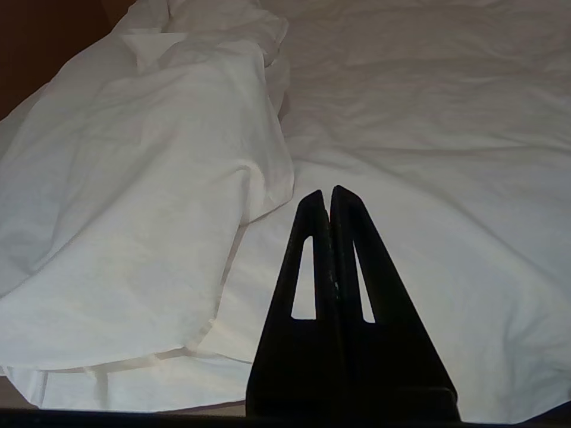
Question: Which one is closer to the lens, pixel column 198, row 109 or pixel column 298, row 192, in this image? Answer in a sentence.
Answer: I'd say pixel column 198, row 109.

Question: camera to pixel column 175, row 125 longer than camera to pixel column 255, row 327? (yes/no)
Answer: No

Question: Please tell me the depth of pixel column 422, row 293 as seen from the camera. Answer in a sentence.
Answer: It's about 36.5 cm away.

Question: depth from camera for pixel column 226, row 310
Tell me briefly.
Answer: 39.9 cm, roughly.

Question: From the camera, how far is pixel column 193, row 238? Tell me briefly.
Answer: Roughly 35.3 cm.

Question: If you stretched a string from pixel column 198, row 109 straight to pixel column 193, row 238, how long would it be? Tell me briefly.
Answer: Approximately 11.5 cm.

